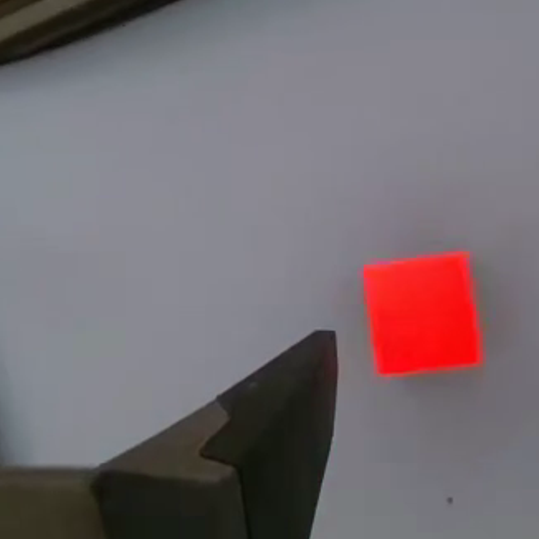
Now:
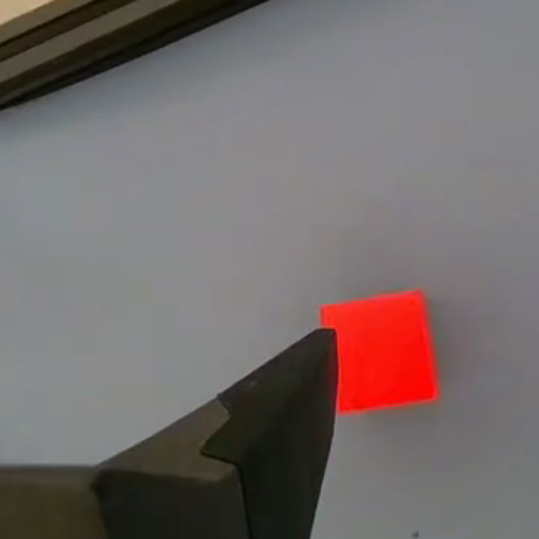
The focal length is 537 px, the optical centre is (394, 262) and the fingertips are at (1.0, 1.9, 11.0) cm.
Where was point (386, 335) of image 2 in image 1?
[430, 298]
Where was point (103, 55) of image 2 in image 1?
[119, 6]
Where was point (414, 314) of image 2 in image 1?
[457, 277]
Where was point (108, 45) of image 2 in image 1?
out of view
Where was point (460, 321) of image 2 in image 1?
[504, 286]
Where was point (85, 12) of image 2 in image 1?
out of view
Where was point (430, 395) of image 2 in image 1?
[473, 360]
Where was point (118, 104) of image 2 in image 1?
[134, 59]
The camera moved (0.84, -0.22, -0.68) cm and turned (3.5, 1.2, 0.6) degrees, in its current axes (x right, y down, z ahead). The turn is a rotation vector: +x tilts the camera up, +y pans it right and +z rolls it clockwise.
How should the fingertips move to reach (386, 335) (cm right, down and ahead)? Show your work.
Match in image 1: (430, 298)
Lens distortion: small
With the camera's turn undone = (430, 298) rotated by (-3.5, -1.2, -0.6) degrees = (419, 331)
Shift in x = 419 - 386 = 33 px
Pixels from centre = 419 - 394 = 25 px
Depth = (focal length × move right - pixels from centre × move ahead) / shift = (537 × 0.84 - 25 × (-0.68)) / 33 = (451.08 - (-17)) / 33 = 468.08 / 33 = 14.2 cm
Right of the camera = (x - centre x) × depth / focal length = (386 - 394) × 14.2 / 537 = -0.2 cm
Down from the camera = (y - centre y) × depth / focal length = (335 - 262) × 14.2 / 537 = 1.9 cm
From the fingertips = (right, down, depth) - fingertips = (-0.2, 1.9, 14.2) - (1.0, 1.9, 11.0) = (-1.2, 0.0, 3.2) cm
Between the fingers? no
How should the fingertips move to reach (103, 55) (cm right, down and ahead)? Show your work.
Match in image 1: (119, 6)
Lens distortion: small
With the camera's turn undone = (119, 6) rotated by (-3.5, -1.2, -0.6) degrees = (110, 46)
Shift in y = 46 - 55 = -9 px, too small to triangulate
Estimated depth ≈ 18.0 cm
Right of the camera ≈ -9.9 cm
Down from the camera ≈ -7.0 cm
From the fingertips = (right, down, depth) - fingertips = (-9.9, -7.0, 18.0) - (1.0, 1.9, 11.0) = (-10.9, -8.9, 7.0) cm
Between the fingers? no
